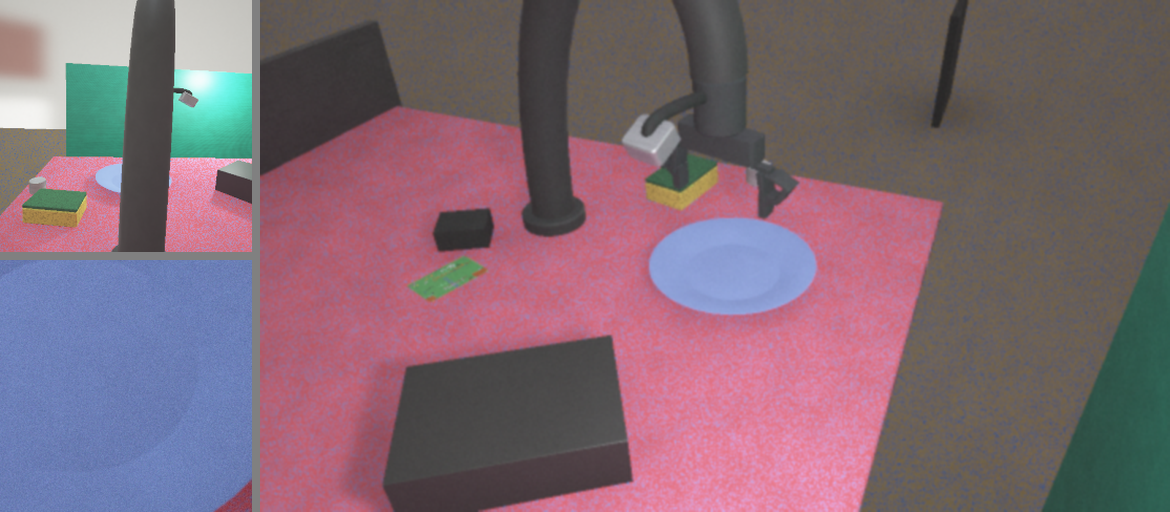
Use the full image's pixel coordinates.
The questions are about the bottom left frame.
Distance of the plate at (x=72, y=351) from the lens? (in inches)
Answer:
Its depth is about 9.6 inches.
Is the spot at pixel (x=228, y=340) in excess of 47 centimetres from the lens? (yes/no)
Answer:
no
